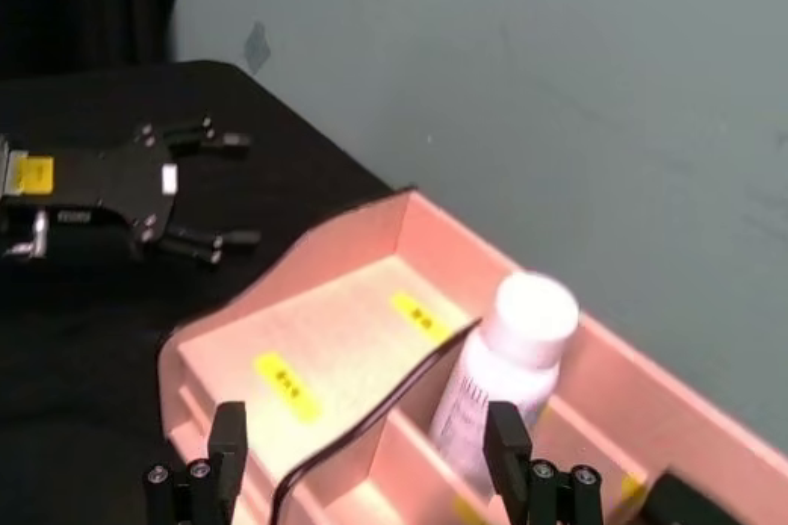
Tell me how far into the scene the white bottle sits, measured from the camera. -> 247 mm
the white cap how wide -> 32 mm
